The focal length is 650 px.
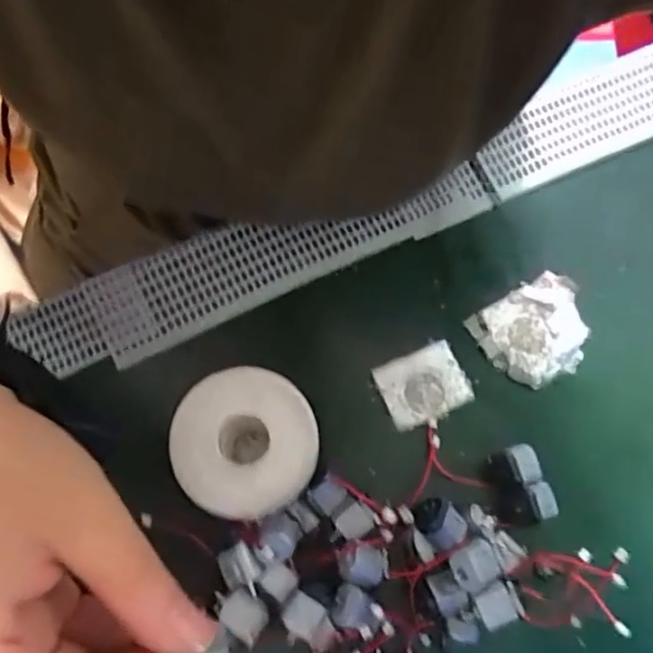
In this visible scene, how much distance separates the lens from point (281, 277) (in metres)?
0.37

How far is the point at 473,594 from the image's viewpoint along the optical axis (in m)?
0.30

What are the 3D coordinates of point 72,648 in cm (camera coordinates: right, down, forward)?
(-7.6, 9.6, 19.4)

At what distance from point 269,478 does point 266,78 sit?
6.51 inches

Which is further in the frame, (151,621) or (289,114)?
(289,114)

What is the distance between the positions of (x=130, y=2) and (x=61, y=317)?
189mm

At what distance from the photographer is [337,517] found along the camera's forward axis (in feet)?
1.07

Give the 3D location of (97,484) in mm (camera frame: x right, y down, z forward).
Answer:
(-67, 47, 191)

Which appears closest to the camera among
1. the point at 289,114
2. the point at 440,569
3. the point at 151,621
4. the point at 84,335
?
the point at 151,621

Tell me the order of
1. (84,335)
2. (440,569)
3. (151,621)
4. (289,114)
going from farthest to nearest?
(84,335) > (440,569) > (289,114) > (151,621)

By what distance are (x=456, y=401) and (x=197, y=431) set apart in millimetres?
146

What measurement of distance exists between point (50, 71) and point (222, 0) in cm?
7.4

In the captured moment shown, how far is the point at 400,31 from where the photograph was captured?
219 mm

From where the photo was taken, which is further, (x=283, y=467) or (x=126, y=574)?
(x=283, y=467)

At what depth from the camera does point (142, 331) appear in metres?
0.36

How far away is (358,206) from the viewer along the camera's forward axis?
12.32 inches

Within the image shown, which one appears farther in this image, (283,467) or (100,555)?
(283,467)

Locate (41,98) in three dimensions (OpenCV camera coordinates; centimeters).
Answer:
(-11.5, -9.2, 26.3)

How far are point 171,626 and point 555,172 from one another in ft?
1.06

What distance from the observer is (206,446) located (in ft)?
0.94

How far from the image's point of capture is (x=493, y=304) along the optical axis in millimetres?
373

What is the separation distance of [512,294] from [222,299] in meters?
0.17

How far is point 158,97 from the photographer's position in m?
0.26
